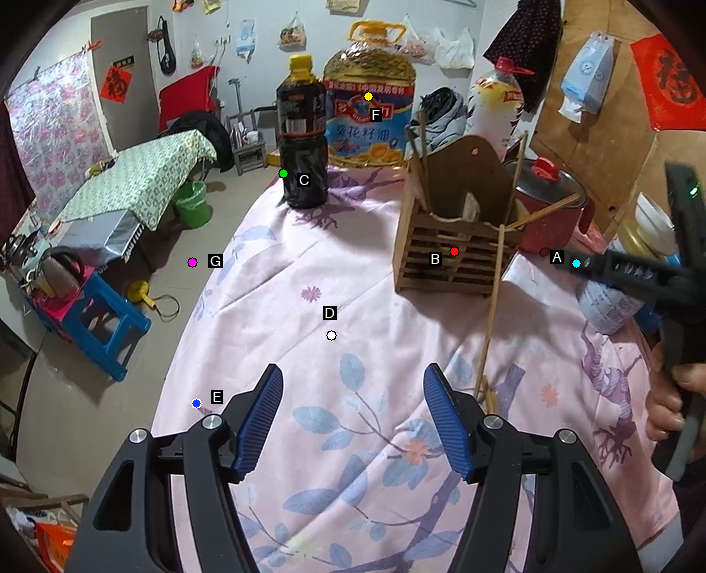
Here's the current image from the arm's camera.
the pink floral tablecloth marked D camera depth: 12 in
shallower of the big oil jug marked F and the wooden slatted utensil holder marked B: the wooden slatted utensil holder
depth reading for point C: 16 in
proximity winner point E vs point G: point E
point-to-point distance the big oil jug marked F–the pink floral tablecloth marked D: 15 in
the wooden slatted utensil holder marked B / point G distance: 60 in
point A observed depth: 6 in
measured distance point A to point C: 17 in
